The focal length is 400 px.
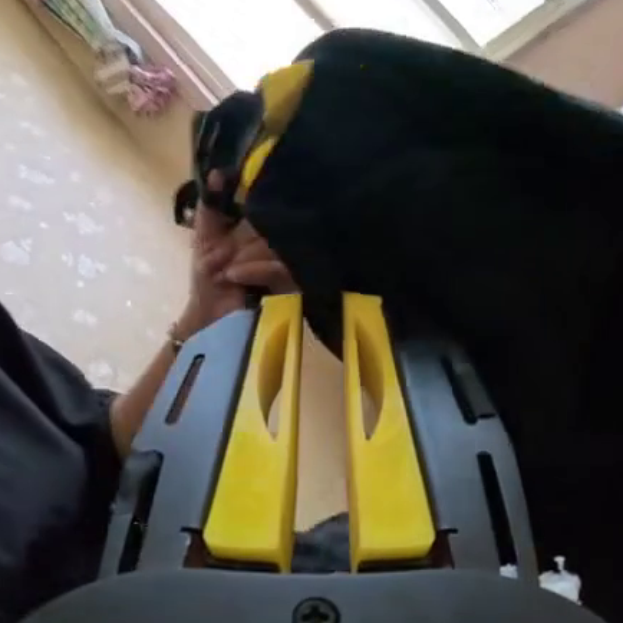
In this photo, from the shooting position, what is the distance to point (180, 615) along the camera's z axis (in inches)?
1.73

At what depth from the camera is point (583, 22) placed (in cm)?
118.3

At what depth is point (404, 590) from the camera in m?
0.047

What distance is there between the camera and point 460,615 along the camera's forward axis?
0.142 feet

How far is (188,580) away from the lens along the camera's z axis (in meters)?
0.048

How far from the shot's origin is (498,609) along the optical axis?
0.142ft

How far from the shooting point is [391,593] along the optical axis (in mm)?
47

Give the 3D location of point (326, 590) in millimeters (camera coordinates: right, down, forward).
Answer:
(2, 39, 48)

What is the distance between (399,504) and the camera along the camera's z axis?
64 millimetres

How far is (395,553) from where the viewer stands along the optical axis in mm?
58
